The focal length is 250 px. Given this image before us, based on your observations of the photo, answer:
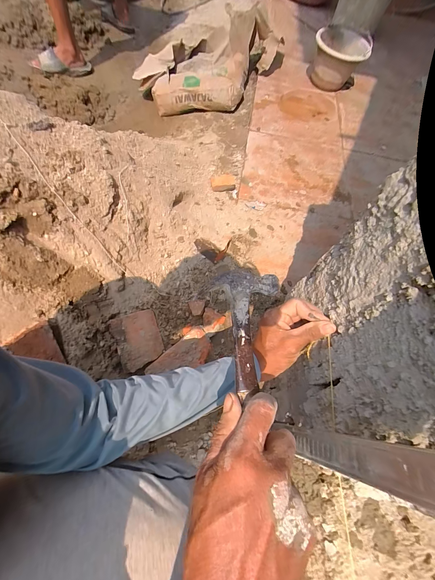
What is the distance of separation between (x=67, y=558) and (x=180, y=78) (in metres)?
1.60

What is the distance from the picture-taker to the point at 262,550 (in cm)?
15.0

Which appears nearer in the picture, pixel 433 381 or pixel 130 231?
pixel 433 381

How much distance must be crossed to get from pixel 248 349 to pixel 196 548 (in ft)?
0.47

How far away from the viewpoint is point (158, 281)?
0.63 meters

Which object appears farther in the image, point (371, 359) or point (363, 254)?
point (363, 254)

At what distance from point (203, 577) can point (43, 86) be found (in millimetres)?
1898

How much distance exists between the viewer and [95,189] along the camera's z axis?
0.53 meters

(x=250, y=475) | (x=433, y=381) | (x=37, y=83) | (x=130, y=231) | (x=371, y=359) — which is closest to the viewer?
(x=250, y=475)

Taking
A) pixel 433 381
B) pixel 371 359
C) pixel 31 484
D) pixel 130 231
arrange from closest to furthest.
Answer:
pixel 433 381 → pixel 371 359 → pixel 31 484 → pixel 130 231

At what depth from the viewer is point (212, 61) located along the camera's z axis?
1.45 metres

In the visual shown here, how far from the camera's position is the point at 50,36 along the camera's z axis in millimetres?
1741

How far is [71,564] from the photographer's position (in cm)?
23.5

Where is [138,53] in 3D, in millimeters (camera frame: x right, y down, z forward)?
(-621, -1859, 1946)

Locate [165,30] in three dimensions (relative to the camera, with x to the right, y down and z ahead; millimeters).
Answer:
(-398, -1997, 1899)

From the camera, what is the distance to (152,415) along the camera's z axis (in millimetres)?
322

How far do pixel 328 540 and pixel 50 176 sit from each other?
0.82 meters

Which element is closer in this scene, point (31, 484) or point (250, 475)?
point (250, 475)

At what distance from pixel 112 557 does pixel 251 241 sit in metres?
0.69

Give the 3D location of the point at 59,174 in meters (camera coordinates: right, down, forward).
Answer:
(-0.315, -0.230, 0.493)

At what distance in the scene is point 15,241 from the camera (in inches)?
17.14

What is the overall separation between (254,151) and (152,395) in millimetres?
994

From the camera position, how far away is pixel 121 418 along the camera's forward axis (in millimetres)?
305
